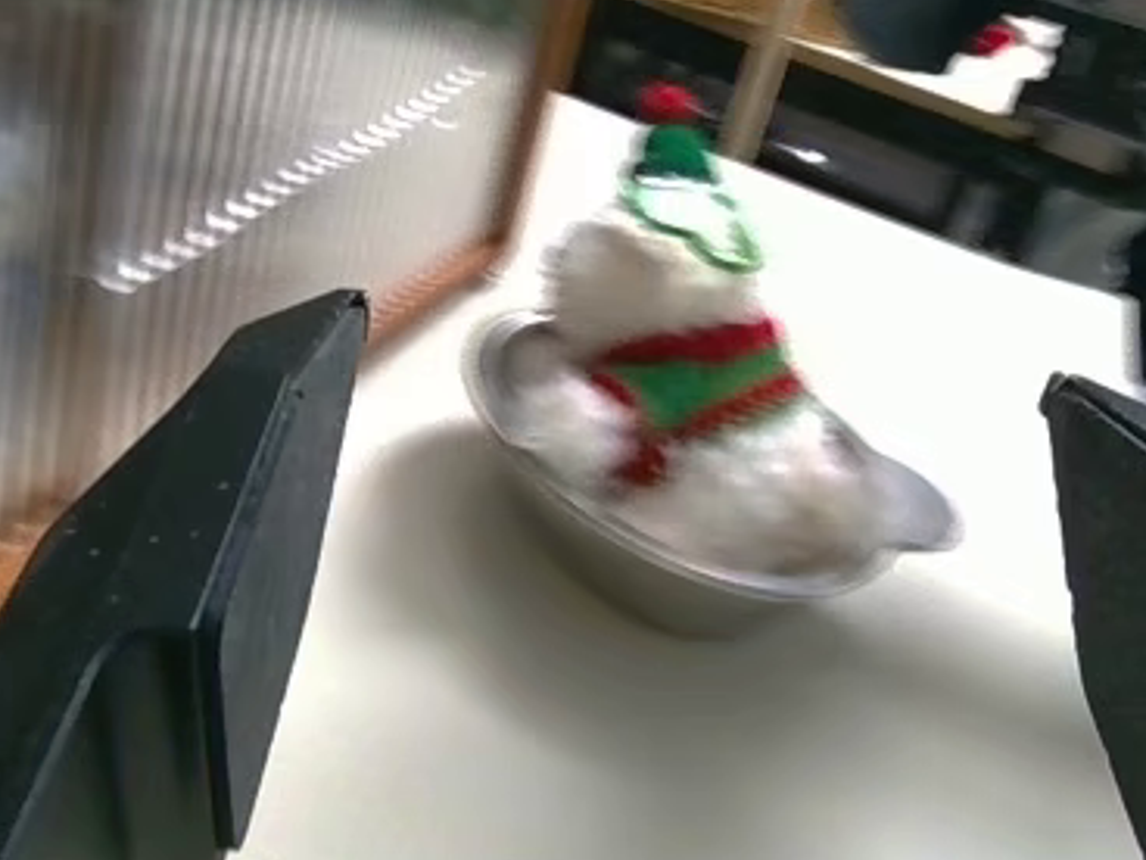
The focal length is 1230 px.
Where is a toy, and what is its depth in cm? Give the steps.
Location: (680, 415)
Edges: (525, 431), (771, 318)
Size in pixels = √((771 - 525)² + (431 - 318)²) = 271 px
Real size ≈ 7.8 cm
Depth = focal length × real size / size in pixels = 1230 × 7.8 / 271 = 35.4 cm
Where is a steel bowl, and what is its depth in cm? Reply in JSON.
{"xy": [686, 599], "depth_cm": 32.6}
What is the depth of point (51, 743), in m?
0.061
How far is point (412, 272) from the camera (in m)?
0.424
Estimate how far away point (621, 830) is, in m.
0.277
